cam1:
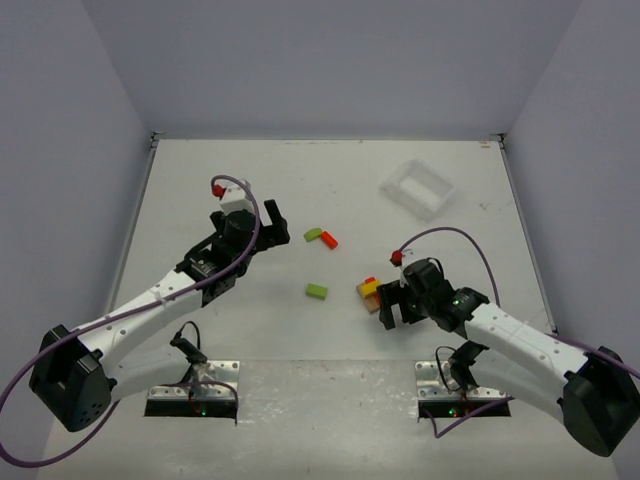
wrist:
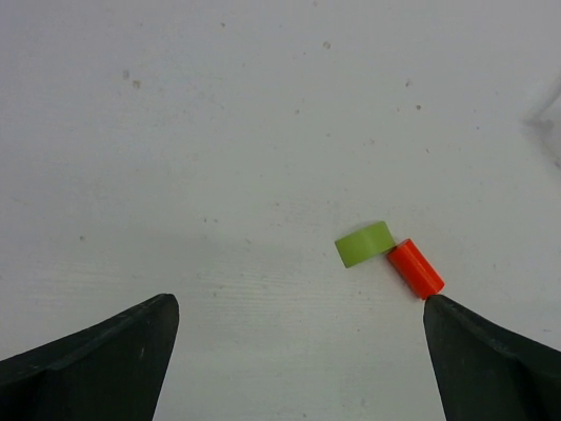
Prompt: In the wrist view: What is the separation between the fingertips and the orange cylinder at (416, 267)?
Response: 21.9 cm

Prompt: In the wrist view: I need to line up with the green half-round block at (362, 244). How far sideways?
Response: 4.5 cm right

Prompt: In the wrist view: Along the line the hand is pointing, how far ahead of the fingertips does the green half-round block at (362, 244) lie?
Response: 15.4 cm

